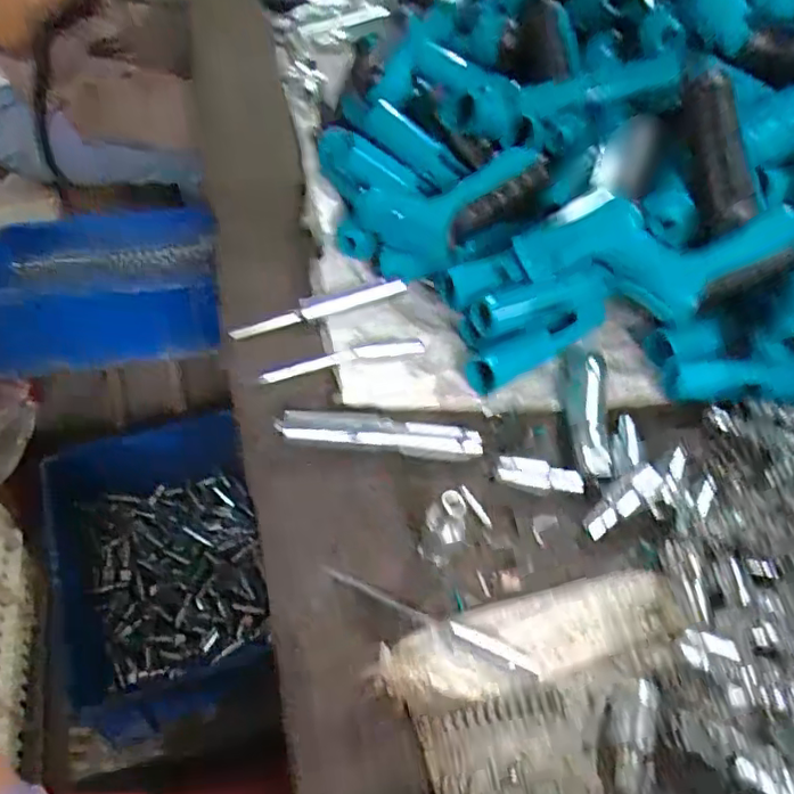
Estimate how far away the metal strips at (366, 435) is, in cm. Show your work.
Edge pixels: (276, 422), (483, 447)
True size ≈ 13.5 cm
Size in pixels = √((483 - 276)² + (447 - 422)²) = 209 px
Focal length ≈ 670 px
Depth = focal length · true size / size in pixels = 670 · 13.5 / 209 = 43.3 cm
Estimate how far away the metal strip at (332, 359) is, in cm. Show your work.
Edge pixels: (259, 375), (423, 343)
True size ≈ 12.2 cm
Size in pixels = √((423 - 259)² + (375 - 343)²) = 167 px
Depth = focal length · true size / size in pixels = 670 · 12.2 / 167 = 48.9 cm
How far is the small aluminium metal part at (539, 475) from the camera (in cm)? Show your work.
Edge pixels: (494, 468), (584, 486)
True size ≈ 5.7 cm
Size in pixels = √((584 - 494)² + (486 - 468)²) = 92 px
Depth = focal length · true size / size in pixels = 670 · 5.7 / 92 = 41.5 cm
